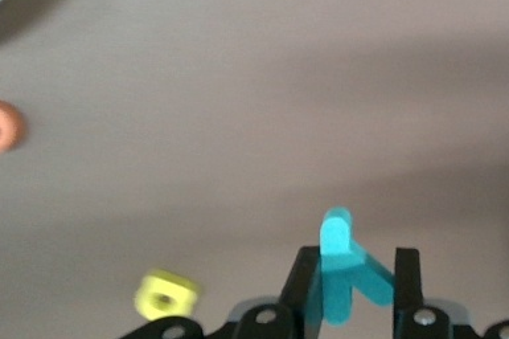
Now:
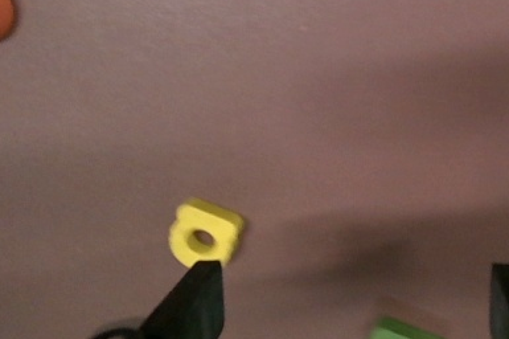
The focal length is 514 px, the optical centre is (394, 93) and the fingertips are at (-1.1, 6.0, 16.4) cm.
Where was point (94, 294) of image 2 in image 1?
out of view
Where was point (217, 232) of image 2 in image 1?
[175, 295]
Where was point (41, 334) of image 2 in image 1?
out of view
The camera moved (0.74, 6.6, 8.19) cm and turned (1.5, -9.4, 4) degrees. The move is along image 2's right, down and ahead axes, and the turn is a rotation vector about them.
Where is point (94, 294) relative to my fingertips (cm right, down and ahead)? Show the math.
In image 1: out of view, so can't triangulate
Estimated depth ≈ 21.2 cm
Right of the camera ≈ -12.6 cm
Down from the camera ≈ 8.4 cm
From the fingertips = (right, down, depth) - fingertips = (-12.6, 8.4, 21.2) - (-1.1, 6.0, 16.4) = (-11.5, 2.4, 4.8) cm
Between the fingers? no
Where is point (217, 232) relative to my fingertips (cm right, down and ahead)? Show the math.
In image 1: (175, 295)
Lens distortion: small
Without the rotation = (175, 295) rotated by (-1.5, 9.4, -4) degrees = (281, 311)
Disparity in y = 311 - 232 = 79 px
Pixels from centre = 311 - 93 = 218 px
Depth = (focal length * move down - pixels from centre * move ahead) / disparity = (514 * 6.6 - 218 * 8.19) / 79 = (3392.4 - 1785.42) / 79 = 1606.98 / 79 = 20.3 cm
Right of the camera = (x - centre x) * depth / focal length = (217 - 394) * 20.3 / 514 = -7.0 cm
Down from the camera = (y - centre y) * depth / focal length = (232 - 93) * 20.3 / 514 = 5.5 cm
From the fingertips = (right, down, depth) - fingertips = (-7.0, 5.5, 20.3) - (-1.1, 6.0, 16.4) = (-5.9, -0.5, 3.9) cm
Between the fingers? no
